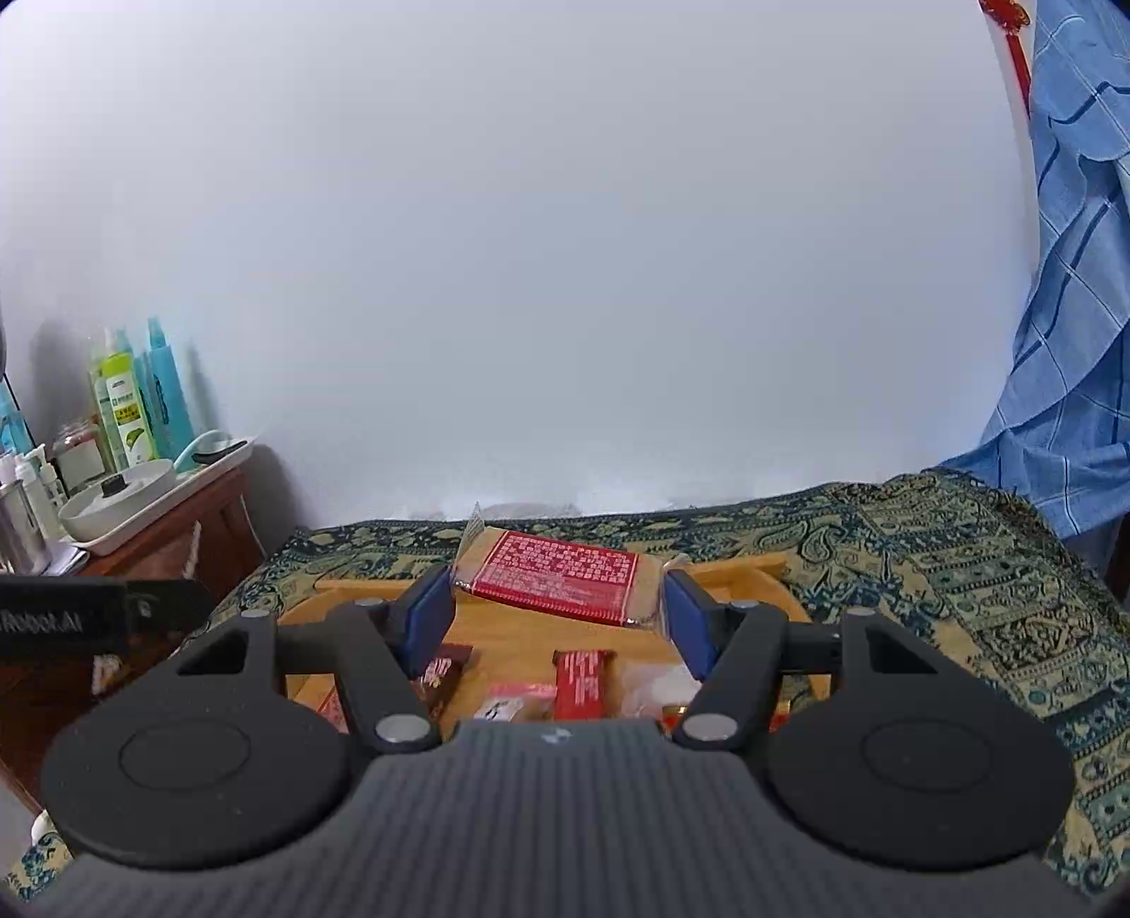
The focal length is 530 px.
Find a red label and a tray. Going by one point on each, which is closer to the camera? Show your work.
Red label: at (558, 578), depth ≈ 14.6 cm
Tray: at (496, 625), depth ≈ 36.4 cm
Compare the depths: 14.6 < 36.4
Closer: red label
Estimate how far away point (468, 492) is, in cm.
62.1
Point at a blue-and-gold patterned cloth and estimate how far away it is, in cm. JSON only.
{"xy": [954, 586], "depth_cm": 30.5}
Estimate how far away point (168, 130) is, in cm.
48.7
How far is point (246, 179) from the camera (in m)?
0.511
